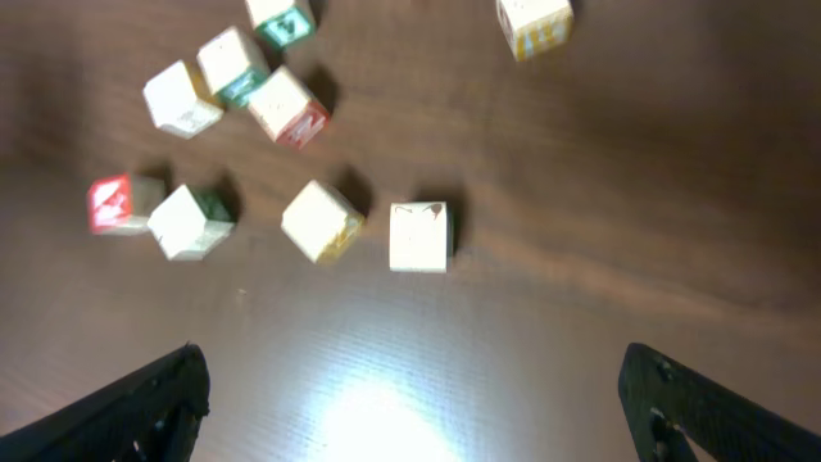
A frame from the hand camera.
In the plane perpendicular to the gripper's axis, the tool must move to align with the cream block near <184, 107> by 14.0 centimeters left and 3.4 centimeters up.
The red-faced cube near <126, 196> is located 25.1 centimeters from the end effector's fingertips.
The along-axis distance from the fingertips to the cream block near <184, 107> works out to 19.2 centimeters.
